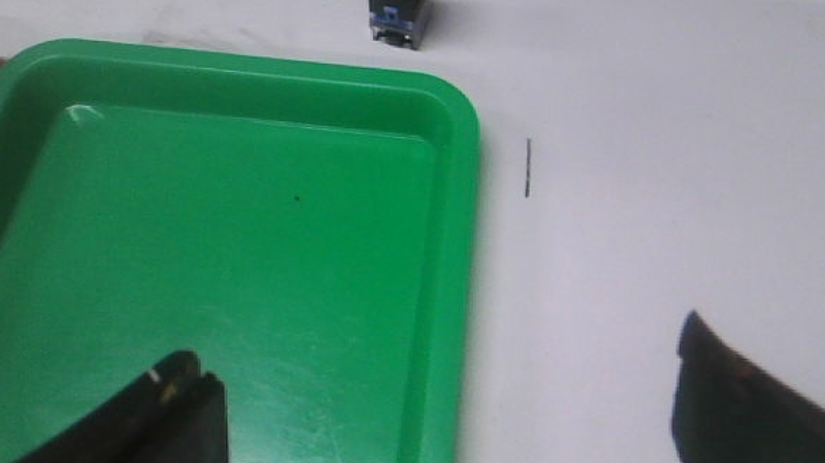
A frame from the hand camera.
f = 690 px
- How far is the green tray at (456, 239) laterally from where the fingertips are? I need it in millimeters. Roughly is fine.
- Should be 8 mm to the right.
